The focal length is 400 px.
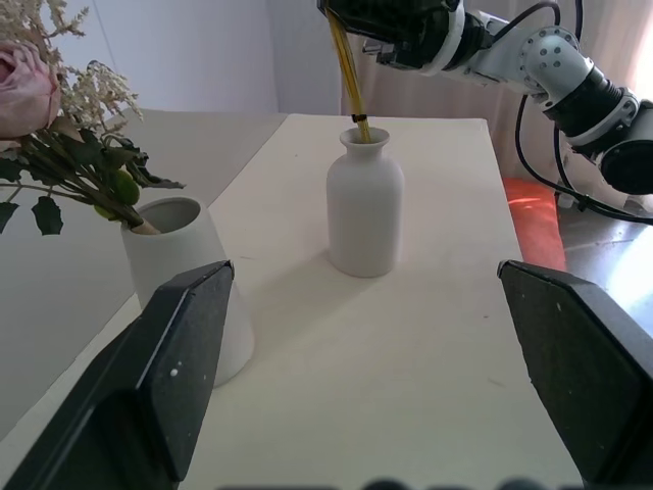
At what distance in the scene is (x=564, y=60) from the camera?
1.137 feet

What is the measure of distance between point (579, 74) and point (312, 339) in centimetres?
33.2

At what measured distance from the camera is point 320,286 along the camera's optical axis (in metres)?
0.41

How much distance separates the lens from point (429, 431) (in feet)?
0.90

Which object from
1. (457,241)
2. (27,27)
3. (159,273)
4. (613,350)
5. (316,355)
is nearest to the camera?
(613,350)

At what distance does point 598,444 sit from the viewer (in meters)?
0.07

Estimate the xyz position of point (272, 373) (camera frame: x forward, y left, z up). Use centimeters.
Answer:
(32.2, 4.4, -10.1)

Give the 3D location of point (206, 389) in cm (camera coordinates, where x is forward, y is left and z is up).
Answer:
(8.0, 2.4, -2.9)

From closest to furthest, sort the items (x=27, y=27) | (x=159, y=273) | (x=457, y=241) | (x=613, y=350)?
(x=613, y=350) → (x=27, y=27) → (x=159, y=273) → (x=457, y=241)

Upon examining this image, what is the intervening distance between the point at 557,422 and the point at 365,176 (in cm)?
29.1

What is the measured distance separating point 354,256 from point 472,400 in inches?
6.66

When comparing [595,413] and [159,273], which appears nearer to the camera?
[595,413]

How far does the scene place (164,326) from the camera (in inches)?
2.65

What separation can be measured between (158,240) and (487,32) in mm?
325

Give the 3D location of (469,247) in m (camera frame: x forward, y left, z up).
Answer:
(0.444, -0.157, 0.000)

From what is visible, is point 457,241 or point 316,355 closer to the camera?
point 316,355

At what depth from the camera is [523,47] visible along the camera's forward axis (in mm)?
354

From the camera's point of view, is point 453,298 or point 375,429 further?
point 453,298

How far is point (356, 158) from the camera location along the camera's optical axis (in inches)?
13.86

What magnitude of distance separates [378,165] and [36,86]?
0.25 metres

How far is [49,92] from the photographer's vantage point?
0.539 feet

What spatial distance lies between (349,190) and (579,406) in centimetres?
30.1

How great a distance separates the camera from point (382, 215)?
37.6 cm
